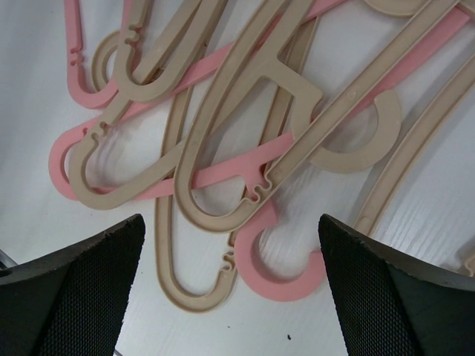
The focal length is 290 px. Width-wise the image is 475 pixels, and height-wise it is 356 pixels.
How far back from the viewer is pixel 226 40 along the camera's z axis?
0.886ft

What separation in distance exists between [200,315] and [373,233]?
0.177m

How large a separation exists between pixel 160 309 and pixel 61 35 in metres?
0.335

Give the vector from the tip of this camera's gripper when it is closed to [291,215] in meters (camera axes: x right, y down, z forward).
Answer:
(0.050, 0.010, 0.102)

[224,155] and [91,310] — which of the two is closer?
[91,310]

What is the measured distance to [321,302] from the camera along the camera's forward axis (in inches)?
9.56

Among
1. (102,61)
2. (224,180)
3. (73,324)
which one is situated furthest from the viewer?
(102,61)

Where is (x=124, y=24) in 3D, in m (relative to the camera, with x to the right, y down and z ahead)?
(-0.117, -0.162, 0.298)

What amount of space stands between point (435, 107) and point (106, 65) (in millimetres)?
318

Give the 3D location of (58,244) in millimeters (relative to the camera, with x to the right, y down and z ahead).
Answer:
(-211, 76, 340)

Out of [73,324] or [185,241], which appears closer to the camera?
[73,324]

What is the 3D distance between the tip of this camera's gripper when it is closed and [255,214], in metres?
0.101

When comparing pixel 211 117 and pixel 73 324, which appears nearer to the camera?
pixel 73 324

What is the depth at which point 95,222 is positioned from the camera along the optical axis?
0.322 meters

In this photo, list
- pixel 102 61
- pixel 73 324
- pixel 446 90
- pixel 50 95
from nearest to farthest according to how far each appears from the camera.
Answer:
pixel 73 324, pixel 446 90, pixel 102 61, pixel 50 95

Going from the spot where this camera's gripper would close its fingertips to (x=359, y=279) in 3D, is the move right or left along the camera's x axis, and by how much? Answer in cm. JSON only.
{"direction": "right", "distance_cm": 4.7}

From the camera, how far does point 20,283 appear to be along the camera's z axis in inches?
2.59

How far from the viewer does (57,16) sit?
346 mm

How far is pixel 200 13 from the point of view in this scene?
0.852 feet

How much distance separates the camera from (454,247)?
213 mm

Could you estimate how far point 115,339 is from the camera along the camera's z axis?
115 millimetres

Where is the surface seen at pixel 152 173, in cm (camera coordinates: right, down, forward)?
(-8.0, -0.6, 27.3)

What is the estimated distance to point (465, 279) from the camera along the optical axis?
2.85 inches

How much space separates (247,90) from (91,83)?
192 mm

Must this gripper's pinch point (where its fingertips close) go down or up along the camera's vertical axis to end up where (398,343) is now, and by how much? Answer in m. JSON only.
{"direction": "down", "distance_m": 0.024}

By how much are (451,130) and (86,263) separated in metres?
0.248

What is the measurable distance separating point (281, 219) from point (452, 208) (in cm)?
12.9
